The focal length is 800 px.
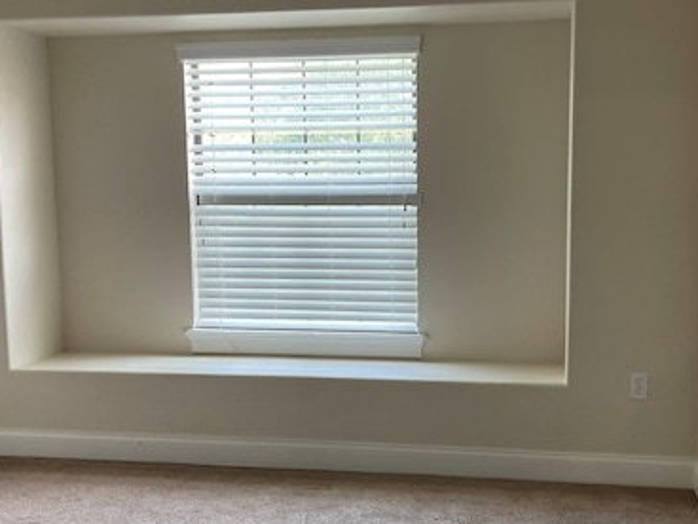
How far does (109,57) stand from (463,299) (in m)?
2.27

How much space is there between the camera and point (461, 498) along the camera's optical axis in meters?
3.51

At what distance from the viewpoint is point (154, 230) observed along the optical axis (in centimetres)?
439

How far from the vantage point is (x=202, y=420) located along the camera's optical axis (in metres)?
4.00

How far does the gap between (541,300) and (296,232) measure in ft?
4.35

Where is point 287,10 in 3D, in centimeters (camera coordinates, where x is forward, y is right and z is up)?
(365, -28, 113)

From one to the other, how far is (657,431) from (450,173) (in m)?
1.57

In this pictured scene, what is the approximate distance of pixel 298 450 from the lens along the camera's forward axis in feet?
12.8

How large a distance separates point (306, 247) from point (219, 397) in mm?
904

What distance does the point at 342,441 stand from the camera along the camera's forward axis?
3870mm

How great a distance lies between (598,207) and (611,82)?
0.54m

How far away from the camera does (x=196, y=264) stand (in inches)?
174

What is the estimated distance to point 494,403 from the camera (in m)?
3.69

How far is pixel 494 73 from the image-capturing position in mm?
3955

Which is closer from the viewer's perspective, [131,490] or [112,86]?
[131,490]

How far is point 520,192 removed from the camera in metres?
3.98

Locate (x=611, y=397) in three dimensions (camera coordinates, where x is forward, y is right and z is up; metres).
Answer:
(3.57, 1.19, -0.61)

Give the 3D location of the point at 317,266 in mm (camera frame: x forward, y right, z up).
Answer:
(4273, -164, -26)

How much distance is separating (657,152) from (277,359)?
2.15 meters
